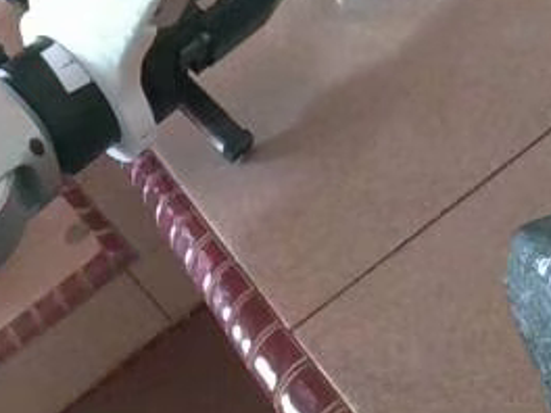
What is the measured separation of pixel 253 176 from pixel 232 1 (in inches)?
2.54

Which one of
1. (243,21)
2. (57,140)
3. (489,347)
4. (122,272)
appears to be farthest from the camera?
(122,272)

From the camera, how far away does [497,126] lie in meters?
0.255

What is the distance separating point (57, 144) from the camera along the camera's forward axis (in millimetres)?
265

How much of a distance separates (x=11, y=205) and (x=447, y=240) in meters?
0.131

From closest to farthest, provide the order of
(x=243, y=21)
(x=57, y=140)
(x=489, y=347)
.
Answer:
(x=489, y=347)
(x=57, y=140)
(x=243, y=21)

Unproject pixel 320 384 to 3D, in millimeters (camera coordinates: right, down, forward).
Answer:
(11, 46, 219)

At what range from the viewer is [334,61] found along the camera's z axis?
1.076 ft

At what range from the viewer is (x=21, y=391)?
52.0 centimetres

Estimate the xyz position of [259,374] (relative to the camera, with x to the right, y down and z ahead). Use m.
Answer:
(-0.005, 0.047, 0.237)

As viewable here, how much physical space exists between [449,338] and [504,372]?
1.7cm

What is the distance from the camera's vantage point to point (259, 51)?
1.206 feet

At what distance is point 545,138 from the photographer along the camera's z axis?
0.240 meters

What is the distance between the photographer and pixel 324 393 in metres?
0.217

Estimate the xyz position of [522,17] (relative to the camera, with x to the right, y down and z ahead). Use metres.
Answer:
(0.080, -0.062, 0.286)

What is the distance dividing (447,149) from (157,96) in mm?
98

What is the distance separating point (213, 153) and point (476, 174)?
0.381 ft

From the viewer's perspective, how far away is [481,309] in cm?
21.1

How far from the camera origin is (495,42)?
283mm

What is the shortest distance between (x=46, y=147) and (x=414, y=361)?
0.130 m

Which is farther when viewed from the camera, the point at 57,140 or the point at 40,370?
the point at 40,370

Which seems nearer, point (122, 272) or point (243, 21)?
point (243, 21)
